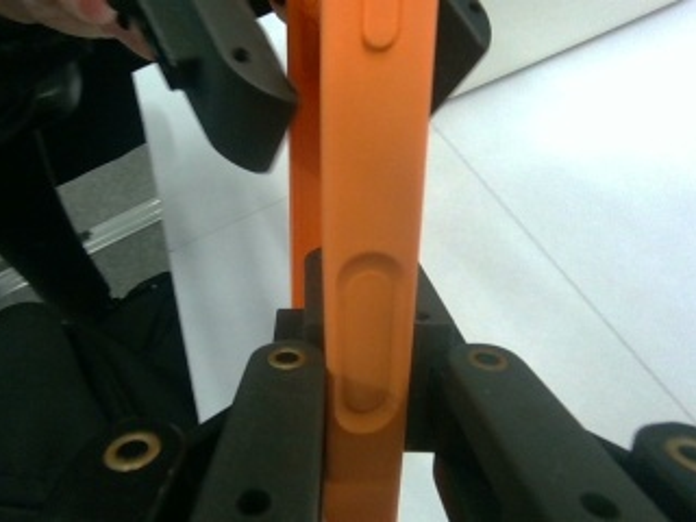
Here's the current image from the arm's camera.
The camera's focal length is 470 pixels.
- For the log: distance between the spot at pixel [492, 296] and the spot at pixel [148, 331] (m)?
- approx. 0.249 m
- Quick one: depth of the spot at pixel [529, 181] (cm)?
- approx. 28.3 cm
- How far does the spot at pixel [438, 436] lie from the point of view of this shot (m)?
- approx. 0.079 m
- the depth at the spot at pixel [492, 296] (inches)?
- approx. 9.7 in
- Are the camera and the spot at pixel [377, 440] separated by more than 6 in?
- no
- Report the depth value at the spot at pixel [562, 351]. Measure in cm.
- approx. 22.5 cm
